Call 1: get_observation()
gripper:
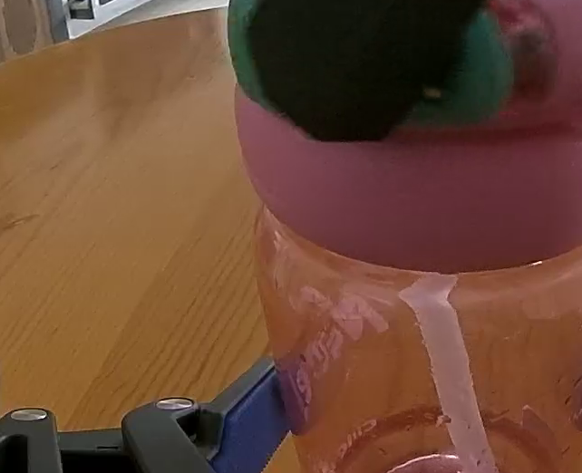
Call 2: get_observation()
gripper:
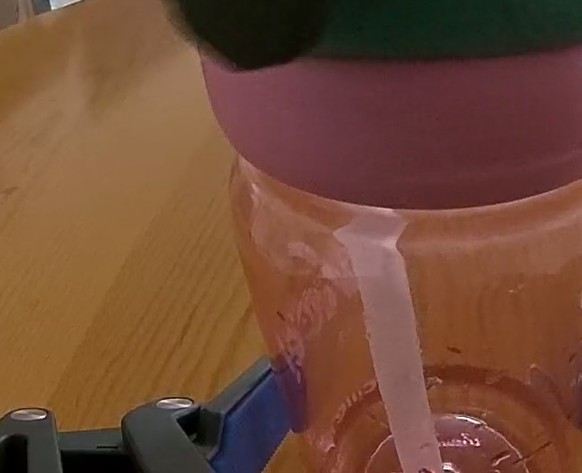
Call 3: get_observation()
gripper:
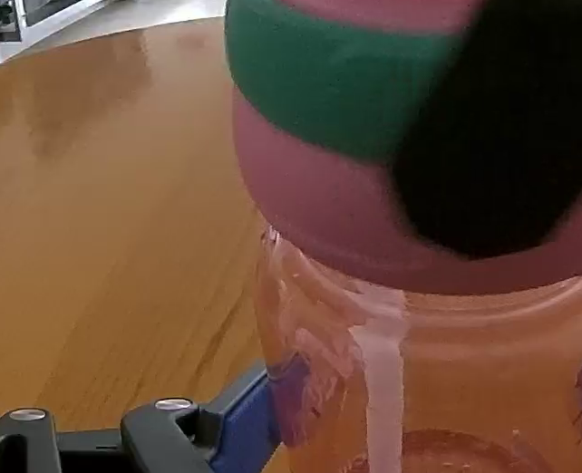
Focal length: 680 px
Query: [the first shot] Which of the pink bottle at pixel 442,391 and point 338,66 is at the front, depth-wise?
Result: point 338,66
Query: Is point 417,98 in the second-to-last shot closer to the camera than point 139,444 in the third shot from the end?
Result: yes
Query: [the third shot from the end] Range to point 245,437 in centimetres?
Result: 11.6cm
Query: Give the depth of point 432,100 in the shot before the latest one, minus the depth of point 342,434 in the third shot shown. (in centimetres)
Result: -3.6cm
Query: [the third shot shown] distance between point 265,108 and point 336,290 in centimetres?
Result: 2.7cm
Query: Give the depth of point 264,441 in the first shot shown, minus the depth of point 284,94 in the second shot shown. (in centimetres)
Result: 4.5cm
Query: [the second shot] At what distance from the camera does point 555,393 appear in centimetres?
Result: 10.1cm
